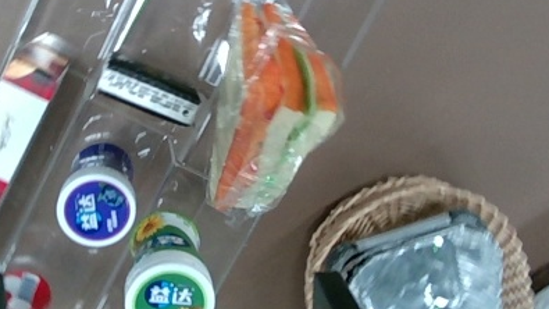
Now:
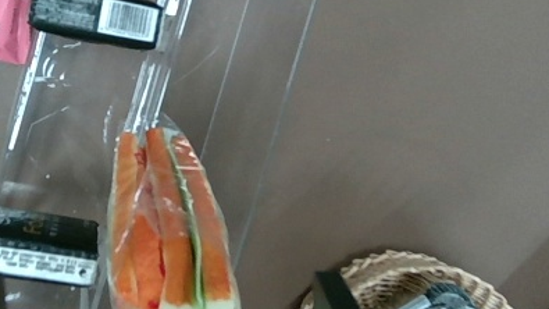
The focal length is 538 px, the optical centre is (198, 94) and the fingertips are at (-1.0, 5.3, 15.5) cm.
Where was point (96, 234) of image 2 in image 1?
[196, 89]
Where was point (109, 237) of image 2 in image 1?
[228, 70]
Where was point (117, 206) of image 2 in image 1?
[243, 46]
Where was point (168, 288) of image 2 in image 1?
[286, 99]
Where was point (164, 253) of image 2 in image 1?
[282, 80]
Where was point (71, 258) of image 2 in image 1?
[179, 98]
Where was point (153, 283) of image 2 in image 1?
[274, 95]
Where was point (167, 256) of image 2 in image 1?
[285, 82]
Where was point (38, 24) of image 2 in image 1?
out of view
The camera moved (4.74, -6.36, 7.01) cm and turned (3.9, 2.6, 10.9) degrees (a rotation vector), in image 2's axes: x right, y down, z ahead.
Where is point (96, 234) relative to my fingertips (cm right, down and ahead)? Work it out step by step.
Same point in image 1: (196, 89)
Lens distortion: small
With the camera's turn undone = (196, 89) rotated by (-3.9, -2.6, -10.9) degrees = (174, 128)
Shift in y = 128 - 234 = -106 px
Pixels from centre = 128 - 94 = 34 px
Depth = (focal length * move down - pixels from centre * move ahead) / shift = (538 * (-6.36) - 34 * 7.01) / (-106) = (-3421.68 - 238.34) / (-106) = -3660.02 / (-106) = 34.5 cm
Right of the camera = (x - centre x) * depth / focal length = (96 - 198) * 34.5 / 538 = -6.5 cm
Down from the camera = (y - centre y) * depth / focal length = (234 - 94) * 34.5 / 538 = 9.0 cm
From the fingertips = (right, down, depth) - fingertips = (-6.5, 9.0, 34.5) - (-1.0, 5.3, 15.5) = (-5.5, 3.7, 19.0) cm
Between the fingers? no
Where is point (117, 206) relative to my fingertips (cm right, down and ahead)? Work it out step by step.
Same point in image 1: (243, 46)
Lens distortion: small
With the camera's turn undone = (243, 46) rotated by (-3.9, -2.6, -10.9) degrees = (212, 77)
Shift in y = 77 - 206 = -129 px
Pixels from centre = 77 - 94 = -17 px
Depth = (focal length * move down - pixels from centre * move ahead) / shift = (538 * (-6.36) - (-17) * 7.01) / (-129) = (-3421.68 - (-119.17)) / (-129) = -3302.51 / (-129) = 25.6 cm
Right of the camera = (x - centre x) * depth / focal length = (117 - 198) * 25.6 / 538 = -3.9 cm
Down from the camera = (y - centre y) * depth / focal length = (206 - 94) * 25.6 / 538 = 5.3 cm
From the fingertips = (right, down, depth) - fingertips = (-3.9, 5.3, 25.6) - (-1.0, 5.3, 15.5) = (-2.9, 0.0, 10.1) cm
Between the fingers? no
